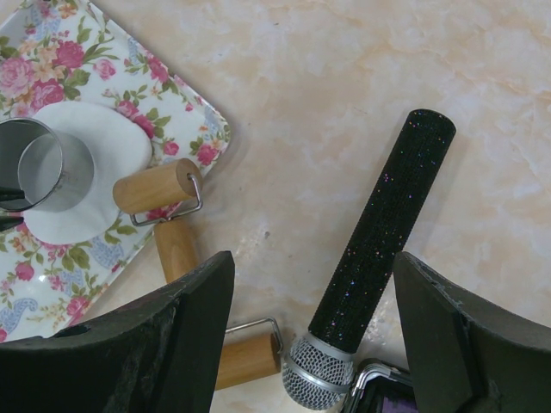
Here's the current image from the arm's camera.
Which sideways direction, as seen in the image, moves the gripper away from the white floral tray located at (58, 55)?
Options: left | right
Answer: right
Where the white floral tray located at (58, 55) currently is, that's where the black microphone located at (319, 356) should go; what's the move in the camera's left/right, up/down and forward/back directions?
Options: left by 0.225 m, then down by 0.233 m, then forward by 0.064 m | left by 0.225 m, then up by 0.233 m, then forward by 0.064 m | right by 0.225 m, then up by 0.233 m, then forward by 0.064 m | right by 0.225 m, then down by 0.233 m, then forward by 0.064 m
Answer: left by 0.225 m, then up by 0.233 m, then forward by 0.064 m
